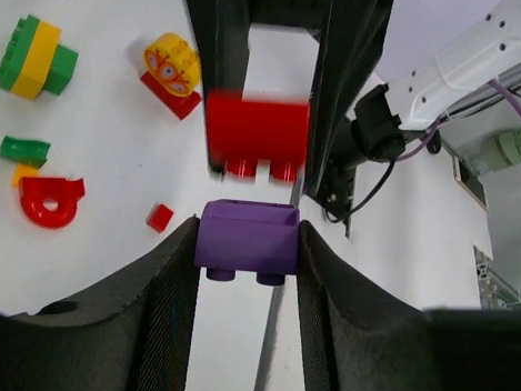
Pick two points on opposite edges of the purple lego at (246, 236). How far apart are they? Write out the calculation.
Real size ~ 2.1 cm
Edge pixels: (244, 270), (250, 202)
Apparent size = sqrt((250 - 244)**2 + (270 - 202)**2) = 68 px
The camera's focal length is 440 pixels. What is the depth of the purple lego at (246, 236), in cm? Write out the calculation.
Depth = focal length * real size / apparent size = 440 * 2.1 / 68 = 13.6 cm
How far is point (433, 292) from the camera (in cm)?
74.1
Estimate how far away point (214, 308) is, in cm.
42.9
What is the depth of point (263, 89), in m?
0.623
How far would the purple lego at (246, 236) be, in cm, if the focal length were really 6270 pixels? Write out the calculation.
Depth = focal length * real size / apparent size = 6270 * 2.1 / 68 = 193.6 cm
